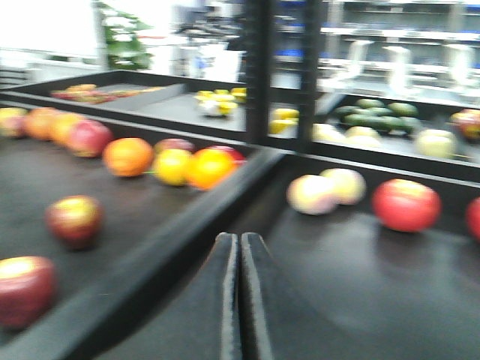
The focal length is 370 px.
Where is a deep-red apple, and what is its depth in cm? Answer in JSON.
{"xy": [27, 277], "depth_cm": 43.1}
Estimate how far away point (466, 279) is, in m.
0.57
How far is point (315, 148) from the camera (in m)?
0.93
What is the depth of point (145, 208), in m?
0.74
